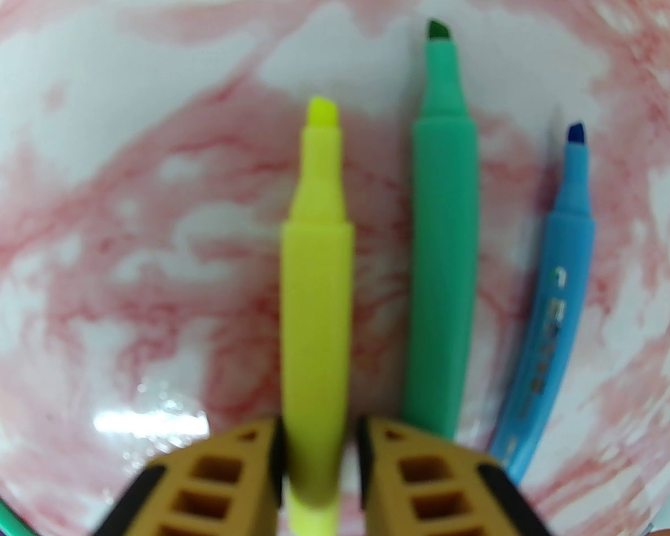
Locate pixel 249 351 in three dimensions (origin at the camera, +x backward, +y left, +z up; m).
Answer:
(-0.089, 0.021, -0.021)

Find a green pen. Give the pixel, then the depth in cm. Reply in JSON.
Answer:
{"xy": [443, 259], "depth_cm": 7.7}

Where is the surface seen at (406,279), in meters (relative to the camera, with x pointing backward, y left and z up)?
(-0.090, -0.017, -0.003)

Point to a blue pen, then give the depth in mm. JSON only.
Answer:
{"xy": [559, 293], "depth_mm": 85}

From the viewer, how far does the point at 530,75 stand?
84mm

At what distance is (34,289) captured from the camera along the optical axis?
7.9cm

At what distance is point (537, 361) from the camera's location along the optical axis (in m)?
0.090

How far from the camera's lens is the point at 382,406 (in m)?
0.097

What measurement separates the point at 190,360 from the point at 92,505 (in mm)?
90

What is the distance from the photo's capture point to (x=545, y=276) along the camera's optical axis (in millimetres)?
88

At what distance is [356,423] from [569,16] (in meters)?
0.144

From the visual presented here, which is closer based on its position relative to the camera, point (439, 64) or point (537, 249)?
point (439, 64)

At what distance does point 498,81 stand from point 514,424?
3.77 inches

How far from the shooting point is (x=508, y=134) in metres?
0.086

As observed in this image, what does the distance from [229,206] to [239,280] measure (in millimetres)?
17

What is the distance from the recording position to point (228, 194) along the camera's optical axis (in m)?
0.081

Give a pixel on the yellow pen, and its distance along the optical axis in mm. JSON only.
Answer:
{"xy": [316, 293], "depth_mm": 75}

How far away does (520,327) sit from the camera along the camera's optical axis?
98 mm
